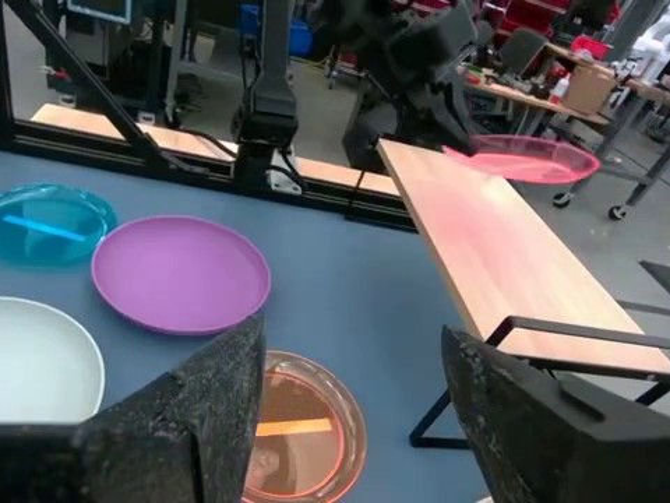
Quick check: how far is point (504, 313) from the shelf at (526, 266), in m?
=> The straight-line distance between point (504, 313) and the shelf at (526, 266) is 0.108m.
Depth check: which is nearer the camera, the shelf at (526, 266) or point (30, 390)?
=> In this photo, of the shelf at (526, 266) and point (30, 390), the one closer to the camera is point (30, 390).
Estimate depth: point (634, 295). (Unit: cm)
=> Looking through the camera, point (634, 295) is about 276.1cm away.
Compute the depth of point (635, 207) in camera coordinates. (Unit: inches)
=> Point (635, 207) lies at roughly 160.6in from the camera.
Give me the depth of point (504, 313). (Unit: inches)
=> Point (504, 313) lies at roughly 15.6in from the camera.
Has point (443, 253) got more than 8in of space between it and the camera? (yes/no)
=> yes
